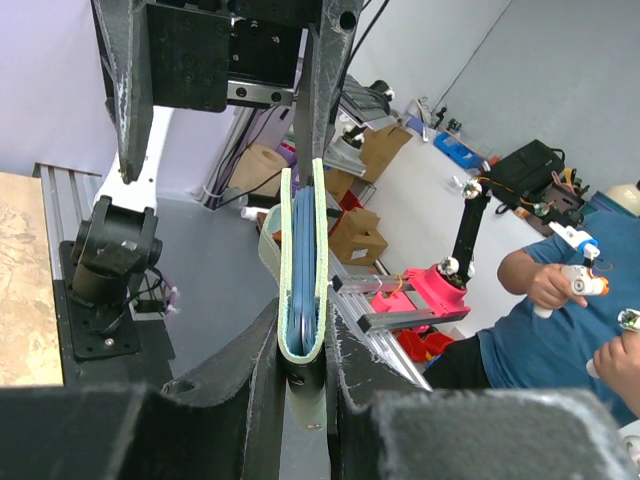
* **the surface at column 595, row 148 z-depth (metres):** 2.313
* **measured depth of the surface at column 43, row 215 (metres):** 0.578
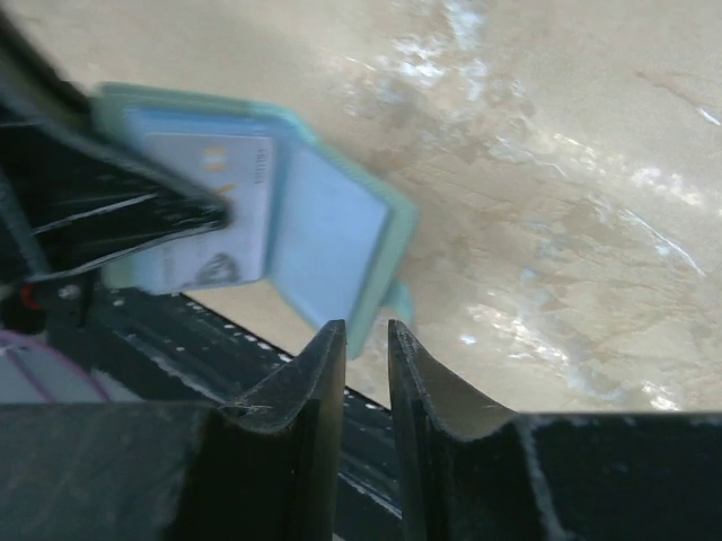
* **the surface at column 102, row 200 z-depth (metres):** 0.175
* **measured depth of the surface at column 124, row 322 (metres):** 0.386
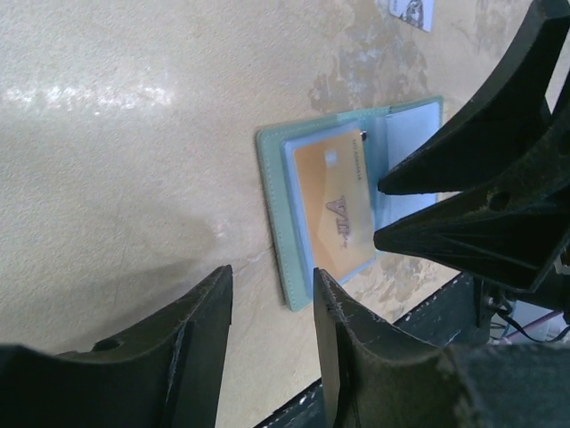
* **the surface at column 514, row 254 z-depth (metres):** 0.159
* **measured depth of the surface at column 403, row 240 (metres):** 0.185
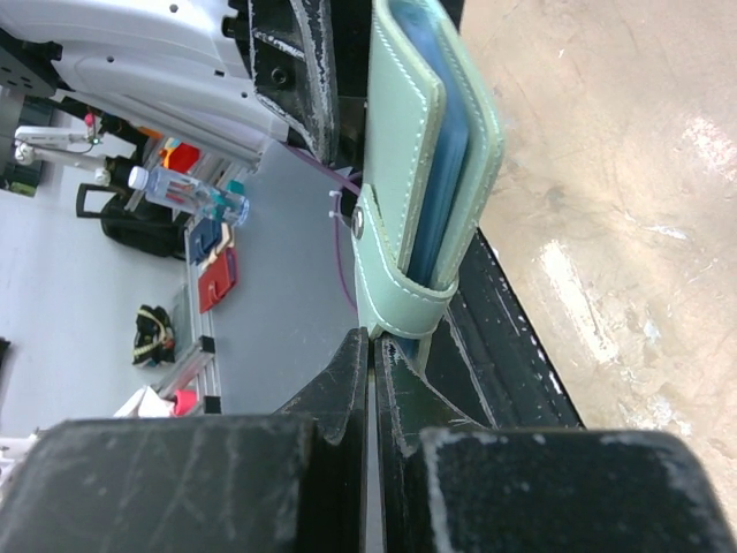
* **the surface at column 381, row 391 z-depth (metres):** 0.093
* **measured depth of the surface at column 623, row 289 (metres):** 0.321
